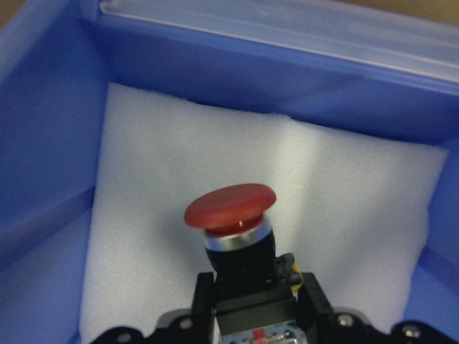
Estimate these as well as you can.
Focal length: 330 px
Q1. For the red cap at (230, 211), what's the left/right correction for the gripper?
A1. Left: 0.012 metres

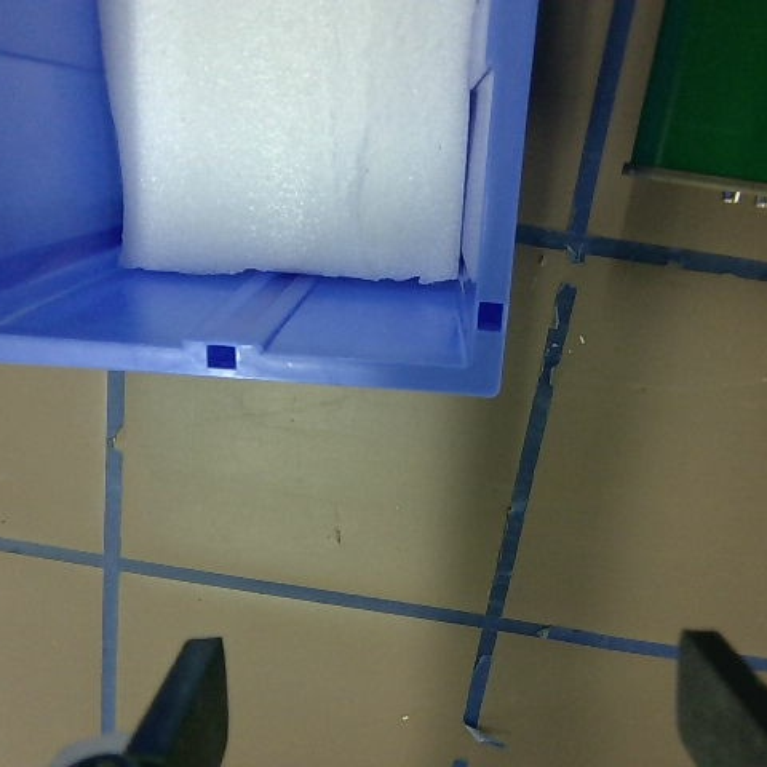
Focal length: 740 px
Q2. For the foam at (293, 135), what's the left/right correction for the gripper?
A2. Left: 0.056 metres

